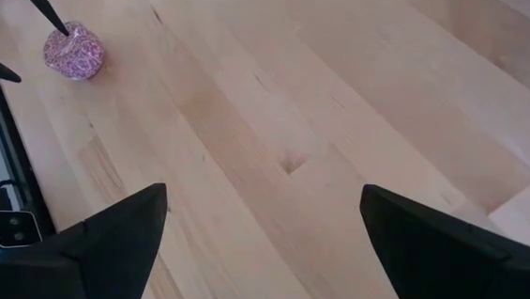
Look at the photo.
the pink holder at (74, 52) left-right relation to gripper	Left
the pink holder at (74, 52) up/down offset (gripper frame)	Up: 3.6 centimetres
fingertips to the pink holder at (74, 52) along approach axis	25.7 centimetres
